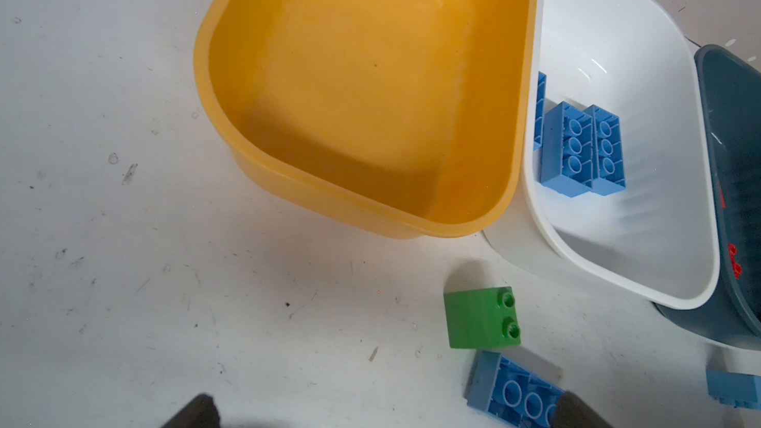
If you covered the left half of this photo with your hand, would most of the blue brick at (740, 390) still be visible? Answer: Yes
Which side edge of the image, left or right, would the blue brick at (740, 390) reach if pushed sideways along the longest route out? Answer: Left
